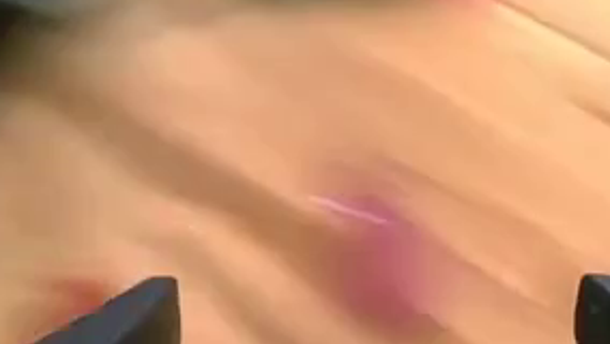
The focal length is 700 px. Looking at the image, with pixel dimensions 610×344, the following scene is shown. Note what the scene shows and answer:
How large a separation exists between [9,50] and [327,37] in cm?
27.9

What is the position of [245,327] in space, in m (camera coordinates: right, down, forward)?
(-0.039, 0.103, 0.461)

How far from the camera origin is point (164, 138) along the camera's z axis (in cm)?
53.7

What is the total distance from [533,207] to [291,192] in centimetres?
16.5

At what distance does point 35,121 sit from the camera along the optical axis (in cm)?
57.1

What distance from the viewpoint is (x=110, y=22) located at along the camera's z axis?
59.6cm

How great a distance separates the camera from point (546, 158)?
46.7cm

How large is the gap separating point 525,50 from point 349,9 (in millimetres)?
139

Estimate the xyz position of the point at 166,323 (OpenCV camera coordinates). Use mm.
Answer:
(-20, 21, 99)

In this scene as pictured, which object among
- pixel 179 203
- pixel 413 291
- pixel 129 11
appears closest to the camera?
pixel 413 291

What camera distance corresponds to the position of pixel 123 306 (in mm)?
93

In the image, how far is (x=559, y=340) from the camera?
417 millimetres

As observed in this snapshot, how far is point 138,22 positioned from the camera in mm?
590

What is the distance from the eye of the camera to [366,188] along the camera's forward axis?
485 mm

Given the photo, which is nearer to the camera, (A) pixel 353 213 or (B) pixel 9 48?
(A) pixel 353 213

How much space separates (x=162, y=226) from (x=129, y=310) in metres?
0.424

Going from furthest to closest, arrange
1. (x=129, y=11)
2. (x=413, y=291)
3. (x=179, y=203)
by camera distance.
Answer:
(x=129, y=11), (x=179, y=203), (x=413, y=291)

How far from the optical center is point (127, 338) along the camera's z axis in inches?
3.28

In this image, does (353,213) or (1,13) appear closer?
(353,213)

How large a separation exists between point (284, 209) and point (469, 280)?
0.135 metres

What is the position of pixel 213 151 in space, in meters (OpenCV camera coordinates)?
(-0.068, -0.015, 0.522)

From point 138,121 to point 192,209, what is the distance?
9.3 centimetres

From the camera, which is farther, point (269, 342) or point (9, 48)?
point (9, 48)
